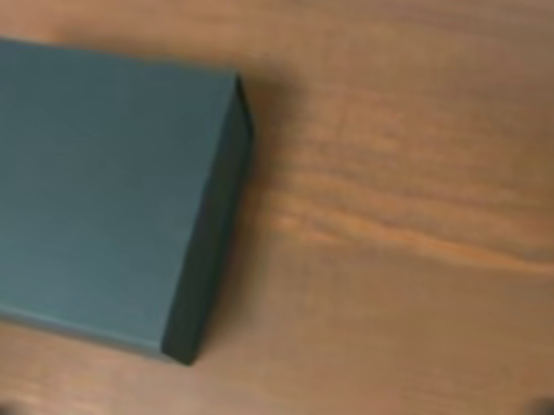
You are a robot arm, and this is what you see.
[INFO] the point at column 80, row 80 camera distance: 42.7 cm
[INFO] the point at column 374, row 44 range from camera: 51.4 cm
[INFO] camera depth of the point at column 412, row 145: 47.9 cm
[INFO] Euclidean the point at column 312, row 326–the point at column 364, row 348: 3.7 cm
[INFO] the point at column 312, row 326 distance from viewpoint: 43.7 cm
